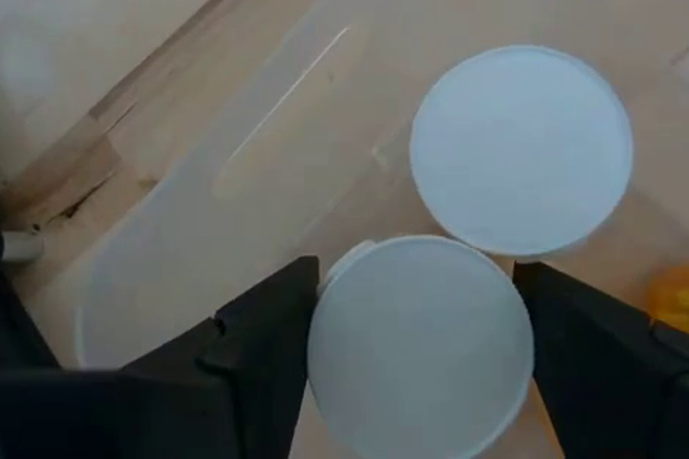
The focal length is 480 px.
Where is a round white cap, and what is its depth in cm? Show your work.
Pixel: (422, 328)
Opposite edges: (308, 349), (531, 346)
Apparent span = sqrt((531 - 308)**2 + (349 - 346)**2) = 223 px
Real span ~ 4.2 cm
Depth = focal length * real span / apparent span = 480 * 4.2 / 223 = 9.0 cm
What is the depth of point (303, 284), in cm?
9.0
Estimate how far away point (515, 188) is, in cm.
9.1
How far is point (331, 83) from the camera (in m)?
0.189
